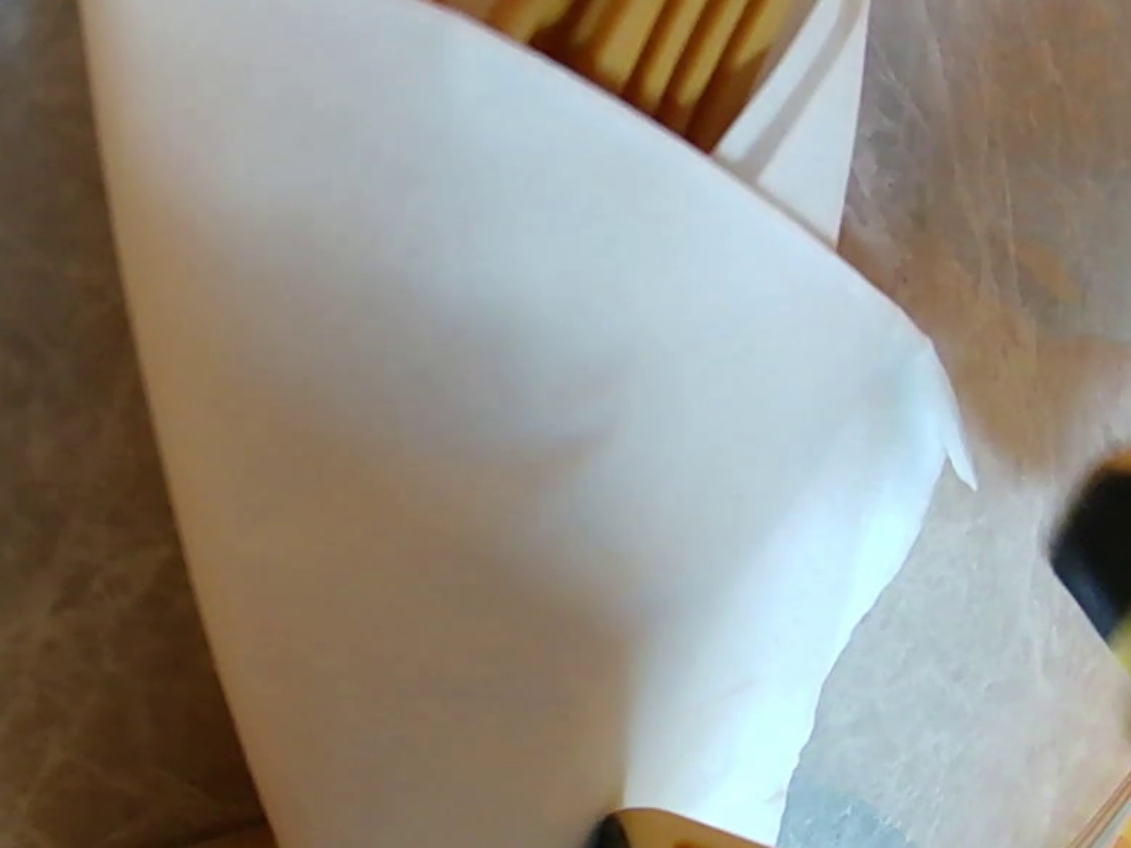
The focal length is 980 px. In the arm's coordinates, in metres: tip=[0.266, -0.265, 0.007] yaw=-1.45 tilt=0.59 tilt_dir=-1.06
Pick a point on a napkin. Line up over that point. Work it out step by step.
Napkin: pixel (510, 556)
Spot straight below the gripper: (381, 796)
Error right in the picture ~ 0.004 m
Error up in the picture ~ 0.033 m
Picture right, in the arm's axes = (cos(yaw), sin(yaw)) = (cos(-1.45), sin(-1.45)) = (0.121, -0.993)
Picture up, in the arm's axes = (-sin(yaw), cos(yaw)) = (0.993, 0.121)
Move = error right * picture right + error up * picture up = 0.004 * (0.121, -0.993) + 0.033 * (0.993, 0.121) = (0.033, 0.000) m
New position = tip + move = (0.266, -0.265) + (0.033, 0.000) = (0.299, -0.265) m
Distance to move = sqrt(0.033**2 + 0.000**2) = 0.033 m
Lined up before the move (within 0.02 m)? 0.033 >= 0.02, so no
